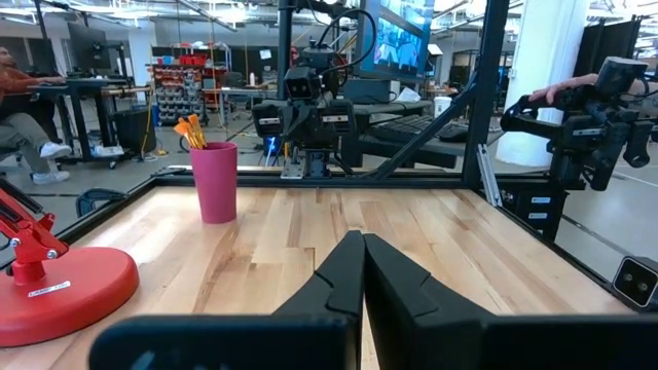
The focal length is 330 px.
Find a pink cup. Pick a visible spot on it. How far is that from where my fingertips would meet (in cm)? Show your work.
Where the fingertips would meet: at (362, 246), depth ≈ 11.0 cm
Pink cup: at (216, 158), depth ≈ 42.7 cm
Ahead = object depth - fingertip depth = 42.7 - 11.0 = 31.7 cm
Right of the fingertips ≈ -15.8 cm
Down from the fingertips ≈ -5.7 cm
Total distance = sqrt(ahead^2 + right^2 + down^2) = sqrt(31.7^2 + (-15.8)^2 + (-5.7)^2) = 35.9 cm
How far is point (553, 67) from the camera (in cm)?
238.1
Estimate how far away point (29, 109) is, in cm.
279.6
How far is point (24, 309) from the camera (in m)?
0.273
